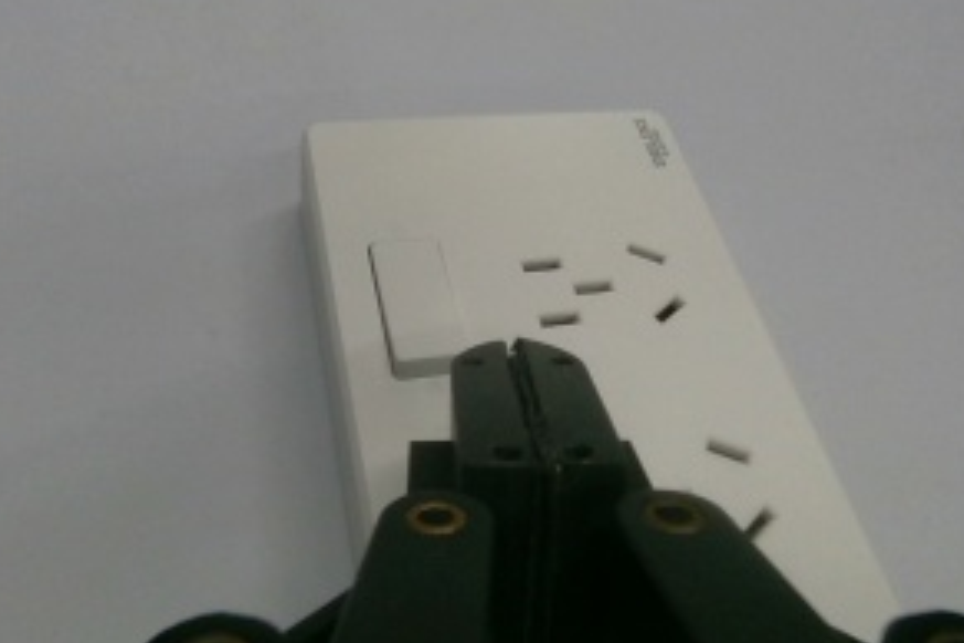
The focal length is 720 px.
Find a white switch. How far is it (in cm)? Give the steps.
Location: (425, 336)
Edges: (381, 313), (453, 299)
Size in pixels = √((453 - 381)² + (313 - 299)²) = 73 px
True size ≈ 1.4 cm
Distance = focal length × true size / size in pixels = 720 × 1.4 / 73 = 13.8 cm
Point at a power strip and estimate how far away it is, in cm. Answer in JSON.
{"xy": [501, 227], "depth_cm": 14.6}
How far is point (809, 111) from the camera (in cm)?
21.8
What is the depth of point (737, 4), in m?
0.24
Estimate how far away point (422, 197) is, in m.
0.15
